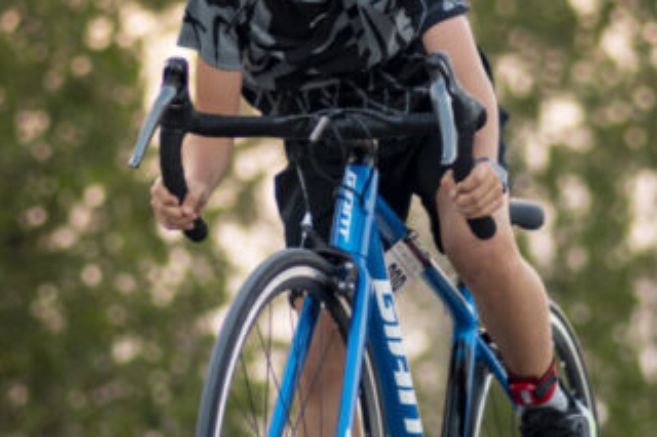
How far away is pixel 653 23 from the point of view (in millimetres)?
48536

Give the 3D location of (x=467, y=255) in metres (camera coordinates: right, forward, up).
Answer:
(0.30, 7.60, -0.08)

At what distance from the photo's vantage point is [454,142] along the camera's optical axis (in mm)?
6387

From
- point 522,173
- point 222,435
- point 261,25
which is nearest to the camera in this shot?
point 222,435

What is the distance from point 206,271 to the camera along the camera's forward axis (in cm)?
4350

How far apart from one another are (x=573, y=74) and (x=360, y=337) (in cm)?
4035

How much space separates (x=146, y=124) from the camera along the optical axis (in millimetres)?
6362

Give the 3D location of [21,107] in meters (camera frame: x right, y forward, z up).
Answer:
(-3.01, 34.67, 1.09)

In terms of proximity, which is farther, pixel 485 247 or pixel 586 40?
pixel 586 40

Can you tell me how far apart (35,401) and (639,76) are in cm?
1548

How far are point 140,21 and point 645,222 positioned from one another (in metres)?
8.83

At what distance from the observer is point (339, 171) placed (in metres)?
7.67

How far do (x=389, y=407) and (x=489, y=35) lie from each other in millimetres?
38502

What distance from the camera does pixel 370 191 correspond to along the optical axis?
7.25 meters

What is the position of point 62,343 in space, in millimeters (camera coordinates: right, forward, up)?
(-2592, 34528, -1221)

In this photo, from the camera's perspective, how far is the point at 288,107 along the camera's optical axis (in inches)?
303

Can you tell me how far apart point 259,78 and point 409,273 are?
557mm

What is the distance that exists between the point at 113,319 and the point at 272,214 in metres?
10.4

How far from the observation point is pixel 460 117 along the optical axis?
6.61m

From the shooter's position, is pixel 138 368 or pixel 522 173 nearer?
pixel 138 368

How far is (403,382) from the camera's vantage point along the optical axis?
7272 mm

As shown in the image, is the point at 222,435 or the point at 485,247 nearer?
the point at 222,435

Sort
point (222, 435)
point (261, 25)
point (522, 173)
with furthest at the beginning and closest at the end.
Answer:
point (522, 173) → point (261, 25) → point (222, 435)
